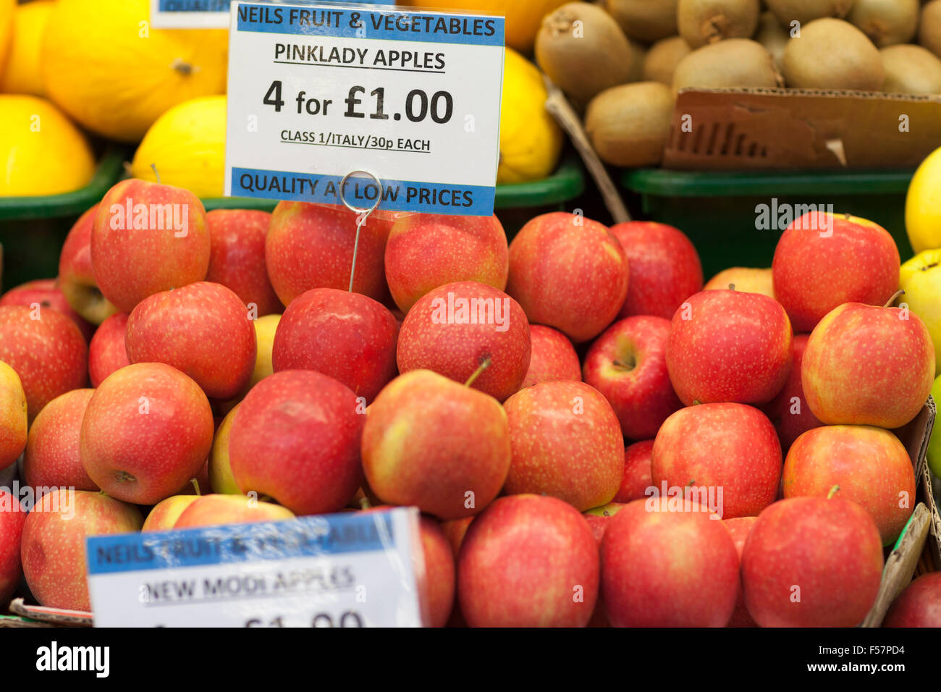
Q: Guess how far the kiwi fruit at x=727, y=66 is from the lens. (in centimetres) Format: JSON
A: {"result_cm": 84.1}
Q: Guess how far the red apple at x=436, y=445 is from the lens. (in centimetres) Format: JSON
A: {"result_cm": 57.4}
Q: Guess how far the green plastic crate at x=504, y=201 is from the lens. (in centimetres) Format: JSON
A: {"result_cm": 84.1}
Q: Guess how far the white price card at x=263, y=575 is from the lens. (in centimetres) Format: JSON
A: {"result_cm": 56.7}
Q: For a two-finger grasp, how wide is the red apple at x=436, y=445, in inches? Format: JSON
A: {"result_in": 2.7}
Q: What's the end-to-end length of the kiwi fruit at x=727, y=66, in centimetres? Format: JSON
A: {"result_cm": 6.8}
